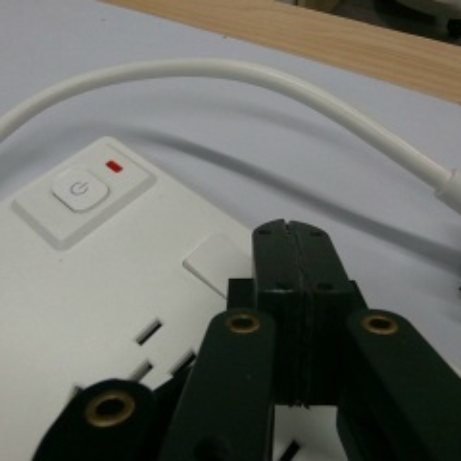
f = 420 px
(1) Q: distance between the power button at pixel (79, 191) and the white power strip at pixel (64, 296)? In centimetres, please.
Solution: 3.7
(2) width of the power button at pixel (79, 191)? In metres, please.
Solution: 0.012
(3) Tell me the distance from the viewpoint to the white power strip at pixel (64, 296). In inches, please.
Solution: 4.4
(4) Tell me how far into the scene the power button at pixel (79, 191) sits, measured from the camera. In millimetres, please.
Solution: 131
